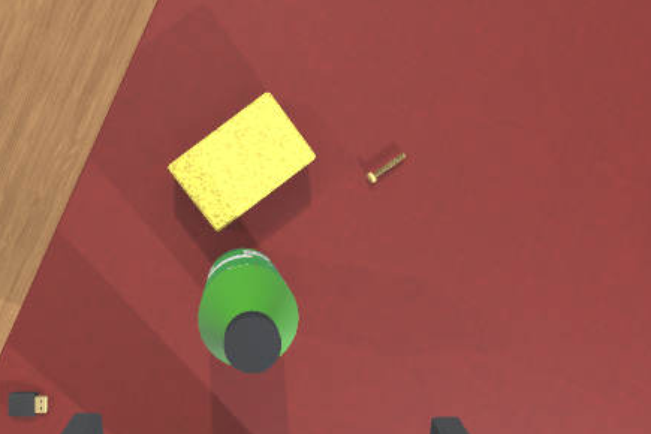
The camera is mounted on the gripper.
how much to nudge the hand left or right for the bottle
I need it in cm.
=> left by 1.3
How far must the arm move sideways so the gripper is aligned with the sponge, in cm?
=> left by 2.2
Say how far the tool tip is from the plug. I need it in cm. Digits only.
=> 33.9
